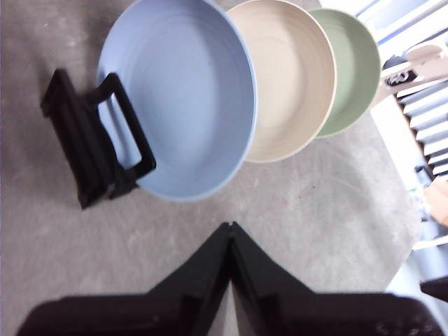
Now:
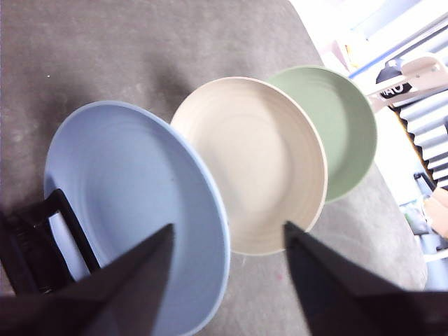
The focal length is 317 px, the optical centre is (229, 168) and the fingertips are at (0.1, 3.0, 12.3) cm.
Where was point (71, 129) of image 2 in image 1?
[129, 17]
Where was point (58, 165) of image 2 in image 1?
[112, 55]
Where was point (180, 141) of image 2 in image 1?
[231, 24]
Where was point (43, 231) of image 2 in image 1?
[95, 116]
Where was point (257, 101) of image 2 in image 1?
[279, 25]
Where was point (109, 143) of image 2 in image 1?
[159, 33]
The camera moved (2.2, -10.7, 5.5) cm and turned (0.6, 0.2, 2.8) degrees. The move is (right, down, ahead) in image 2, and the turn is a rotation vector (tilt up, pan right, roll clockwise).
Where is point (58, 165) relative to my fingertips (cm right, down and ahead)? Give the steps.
In image 1: (112, 55)
Lens distortion: small
With the camera's turn undone = (112, 55) rotated by (-0.6, -0.2, -2.8) degrees = (106, 64)
Shift in y = 64 - 165 = -101 px
Pixels from centre = 64 - 168 = -104 px
Depth = (focal length * move down - pixels from centre * move ahead) / shift = (317 * (-10.7) - (-104) * 5.5) / (-101) = (-3391.9 - (-572)) / (-101) = -2819.9 / (-101) = 27.9 cm
Right of the camera ≈ -14.9 cm
Down from the camera ≈ -0.3 cm
From the fingertips = (right, down, depth) - fingertips = (-14.9, -0.3, 27.9) - (0.1, 3.0, 12.3) = (-15.0, -3.3, 15.6) cm
Between the fingers? no
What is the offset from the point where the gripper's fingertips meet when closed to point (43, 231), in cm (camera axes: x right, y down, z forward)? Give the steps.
In image 1: (95, 116)
Lens distortion: small
With the camera's turn undone = (95, 116) rotated by (-0.6, -0.2, -2.8) degrees = (92, 126)
Shift in y = 126 - 231 = -105 px
Pixels from centre = 126 - 168 = -42 px
Depth = (focal length * move down - pixels from centre * move ahead) / shift = (317 * (-10.7) - (-42) * 5.5) / (-105) = (-3391.9 - (-231)) / (-105) = -3160.9 / (-105) = 30.1 cm
Right of the camera ≈ -17.5 cm
Down from the camera ≈ 5.9 cm
From the fingertips = (right, down, depth) - fingertips = (-17.5, 5.9, 30.1) - (0.1, 3.0, 12.3) = (-17.6, 2.9, 17.8) cm
Between the fingers? no
